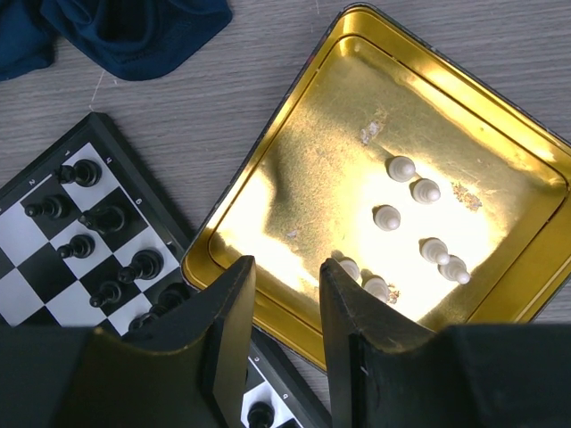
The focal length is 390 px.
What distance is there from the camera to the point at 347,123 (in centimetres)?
23.8

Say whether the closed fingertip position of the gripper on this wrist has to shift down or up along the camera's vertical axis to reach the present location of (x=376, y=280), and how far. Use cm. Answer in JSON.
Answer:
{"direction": "down", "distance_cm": 2.3}

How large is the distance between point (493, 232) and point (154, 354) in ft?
0.796

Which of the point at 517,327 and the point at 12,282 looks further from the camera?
the point at 12,282

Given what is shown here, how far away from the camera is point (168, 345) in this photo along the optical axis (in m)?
0.065

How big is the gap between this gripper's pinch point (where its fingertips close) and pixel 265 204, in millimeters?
105

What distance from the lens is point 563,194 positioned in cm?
23.0

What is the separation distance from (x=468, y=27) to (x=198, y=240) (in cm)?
20.1

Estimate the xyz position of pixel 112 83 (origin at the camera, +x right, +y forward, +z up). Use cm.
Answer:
(-11.3, 25.4, 8.5)

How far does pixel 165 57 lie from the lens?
0.243m

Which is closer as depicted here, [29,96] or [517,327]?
[517,327]

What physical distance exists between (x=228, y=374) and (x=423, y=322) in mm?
197

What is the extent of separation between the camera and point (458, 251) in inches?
9.49

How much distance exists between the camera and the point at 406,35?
0.596 ft

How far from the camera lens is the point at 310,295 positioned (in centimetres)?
25.6

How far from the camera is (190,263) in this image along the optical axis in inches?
8.48

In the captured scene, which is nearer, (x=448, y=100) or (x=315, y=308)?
(x=448, y=100)

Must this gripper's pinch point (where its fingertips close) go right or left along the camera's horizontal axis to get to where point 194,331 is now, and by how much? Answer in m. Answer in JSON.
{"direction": "left", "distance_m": 0.018}

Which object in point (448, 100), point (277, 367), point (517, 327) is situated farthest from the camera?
point (277, 367)

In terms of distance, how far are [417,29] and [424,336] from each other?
21.5 centimetres

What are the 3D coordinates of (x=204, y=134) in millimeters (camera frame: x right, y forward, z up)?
(-52, 252, 52)

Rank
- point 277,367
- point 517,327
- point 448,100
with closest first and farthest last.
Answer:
point 517,327
point 448,100
point 277,367

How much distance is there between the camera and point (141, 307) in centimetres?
25.4

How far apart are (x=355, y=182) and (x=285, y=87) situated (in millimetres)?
74

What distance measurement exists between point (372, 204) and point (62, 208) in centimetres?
19.7

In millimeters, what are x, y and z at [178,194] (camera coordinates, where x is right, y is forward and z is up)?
(-71, 259, 13)

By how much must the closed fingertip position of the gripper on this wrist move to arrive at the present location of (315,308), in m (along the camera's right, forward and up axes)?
(0.020, 0.108, -0.043)
